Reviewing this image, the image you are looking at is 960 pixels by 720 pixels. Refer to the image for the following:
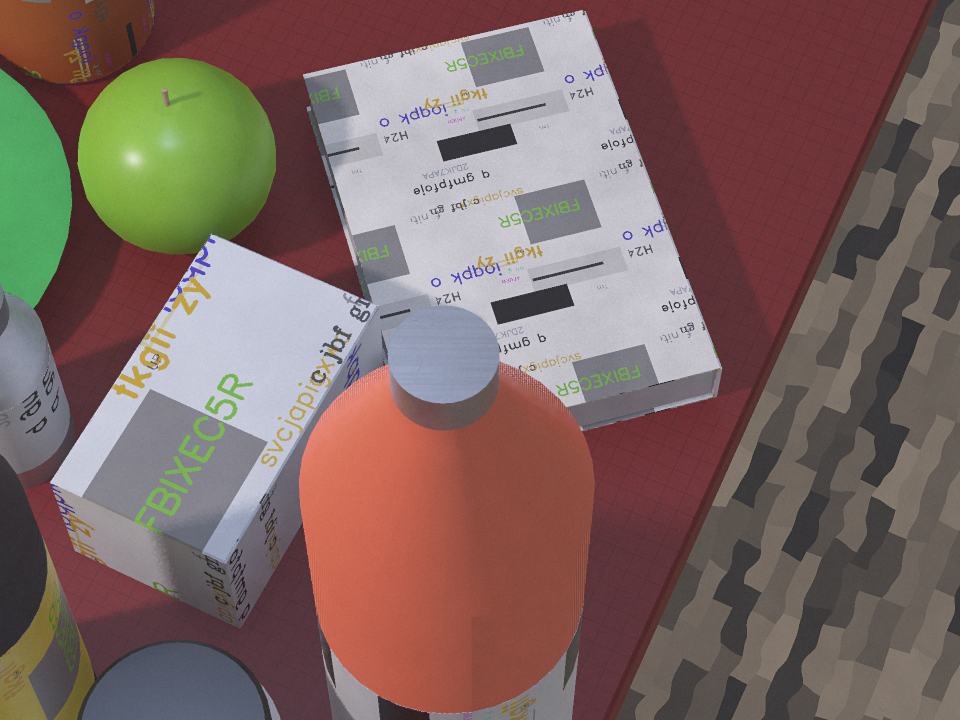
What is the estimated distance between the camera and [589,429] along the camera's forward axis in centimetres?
96.9

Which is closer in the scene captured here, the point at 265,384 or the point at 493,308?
the point at 265,384

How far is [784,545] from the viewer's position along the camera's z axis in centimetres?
193.9

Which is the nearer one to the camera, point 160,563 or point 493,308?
point 160,563

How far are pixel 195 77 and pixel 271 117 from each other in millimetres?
83

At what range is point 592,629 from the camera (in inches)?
36.49

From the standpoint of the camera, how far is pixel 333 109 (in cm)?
101.5

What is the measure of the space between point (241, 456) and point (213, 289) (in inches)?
2.95

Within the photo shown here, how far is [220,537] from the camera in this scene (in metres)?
0.88

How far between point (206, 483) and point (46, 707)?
0.11m

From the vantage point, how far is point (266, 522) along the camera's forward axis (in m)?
0.90

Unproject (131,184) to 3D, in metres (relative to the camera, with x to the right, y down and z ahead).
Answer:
(-0.141, -0.071, 0.953)

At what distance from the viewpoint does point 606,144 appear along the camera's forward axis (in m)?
1.01

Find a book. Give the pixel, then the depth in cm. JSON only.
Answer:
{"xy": [516, 213], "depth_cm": 99.0}

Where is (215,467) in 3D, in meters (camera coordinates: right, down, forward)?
(-0.100, 0.041, 0.889)

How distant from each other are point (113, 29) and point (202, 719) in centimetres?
37.7

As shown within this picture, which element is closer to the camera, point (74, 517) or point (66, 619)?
point (66, 619)

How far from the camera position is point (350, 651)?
73.3cm
